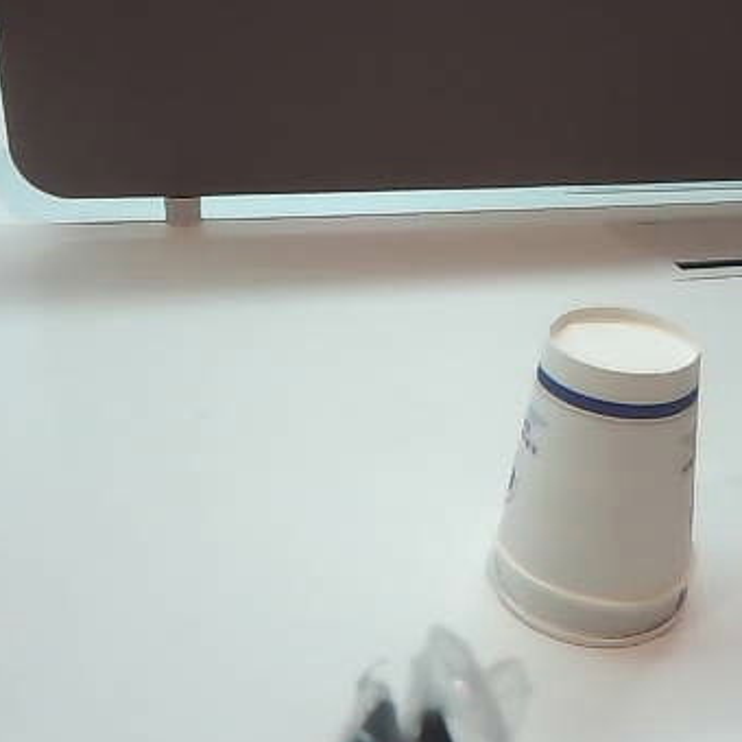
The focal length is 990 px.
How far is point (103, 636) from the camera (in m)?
0.33
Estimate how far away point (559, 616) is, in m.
0.34
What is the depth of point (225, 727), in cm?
29.8
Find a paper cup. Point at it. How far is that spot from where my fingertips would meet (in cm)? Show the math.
Where the fingertips would meet: at (402, 731), depth ≈ 9.5 cm
Paper cup: at (594, 548), depth ≈ 32.9 cm
Forward = object depth − fingertip depth = 32.9 − 9.5 = 23.4 cm
Right of the fingertips ≈ 4.1 cm
Down from the fingertips ≈ 3.3 cm
Straight-line distance = √(forward² + right² + down²) = √(23.4² + 4.1² + 3.3²) = 24.0 cm
